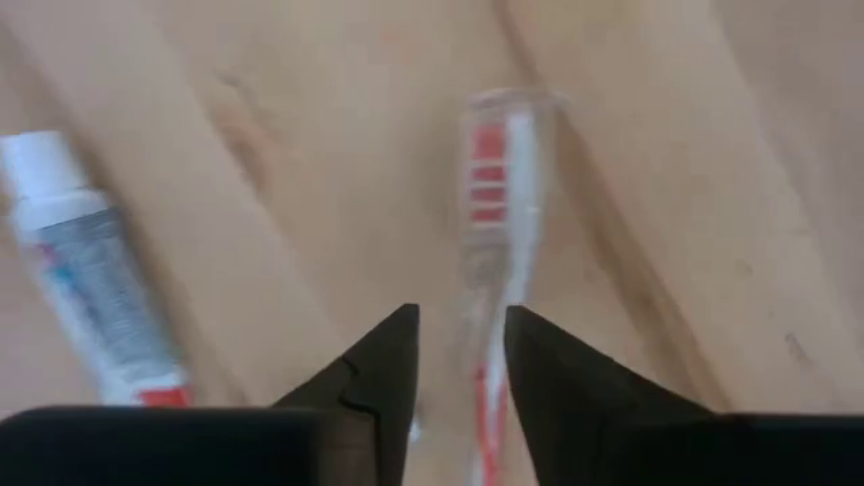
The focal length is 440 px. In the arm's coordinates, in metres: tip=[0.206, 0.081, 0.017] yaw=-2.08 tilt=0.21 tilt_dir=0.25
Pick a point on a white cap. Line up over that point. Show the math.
White cap: at (43, 170)
Where the gripper would land: (476, 287)
Offset right in the picture ≈ -0.127 m
Offset up in the picture ≈ 0.037 m
Picture right, in the arm's axes = (cos(yaw), sin(yaw)) = (cos(-2.08), sin(-2.08)) = (-0.487, -0.873)
Picture up, in the arm's axes = (-sin(yaw), cos(yaw)) = (0.873, -0.487)
Move = offset right × picture right + offset up × picture up = -0.127 × (-0.487, -0.873) + 0.037 × (0.873, -0.487) = (0.094, 0.093) m
Target = tip + move = (0.206, 0.081) + (0.094, 0.093) = (0.300, 0.174) m
Distance to move = √(0.094² + 0.093²) = 0.132 m
Already lined up (within 0.02 m)? 0.132 ≥ 0.02, so no
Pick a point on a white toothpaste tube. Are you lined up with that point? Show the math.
White toothpaste tube: at (68, 224)
Where the gripper would land: (476, 287)
Offset right in the picture ≈ -0.121 m
Offset up in the picture ≈ 0.020 m
Picture right, in the arm's axes = (cos(yaw), sin(yaw)) = (cos(-2.08), sin(-2.08)) = (-0.487, -0.873)
Picture up, in the arm's axes = (-sin(yaw), cos(yaw)) = (0.873, -0.487)
Move = offset right × picture right + offset up × picture up = -0.121 × (-0.487, -0.873) + 0.020 × (0.873, -0.487) = (0.076, 0.096) m
Target = tip + move = (0.206, 0.081) + (0.076, 0.096) = (0.282, 0.177) m
Distance to move = √(0.076² + 0.096²) = 0.122 m
Lined up (within 0.02 m)? 0.122 ≥ 0.02, so no
